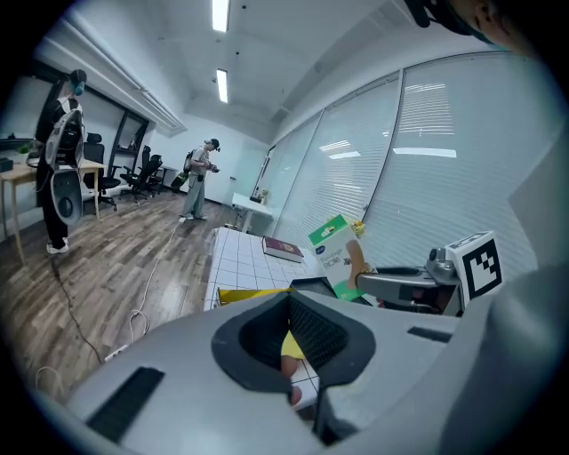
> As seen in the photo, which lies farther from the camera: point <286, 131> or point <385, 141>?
Probably point <286, 131>.
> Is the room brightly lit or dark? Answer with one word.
Bright
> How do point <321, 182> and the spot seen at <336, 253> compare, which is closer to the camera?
The spot seen at <336, 253> is the nearer one.
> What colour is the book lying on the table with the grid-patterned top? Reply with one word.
Red
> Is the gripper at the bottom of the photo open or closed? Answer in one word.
Open
